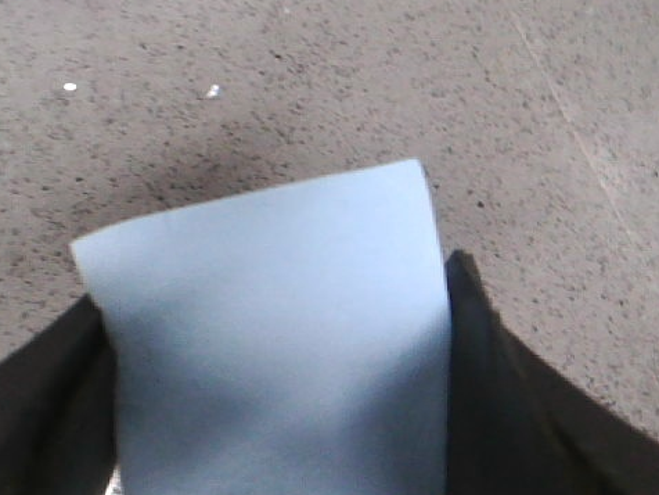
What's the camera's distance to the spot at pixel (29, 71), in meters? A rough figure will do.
0.28 m
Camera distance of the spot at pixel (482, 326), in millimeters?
102 mm
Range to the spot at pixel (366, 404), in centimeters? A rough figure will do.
11 cm
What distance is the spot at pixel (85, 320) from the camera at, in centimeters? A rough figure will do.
10 cm
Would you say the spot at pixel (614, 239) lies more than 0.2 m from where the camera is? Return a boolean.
true
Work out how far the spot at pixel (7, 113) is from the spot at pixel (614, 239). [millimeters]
286 mm
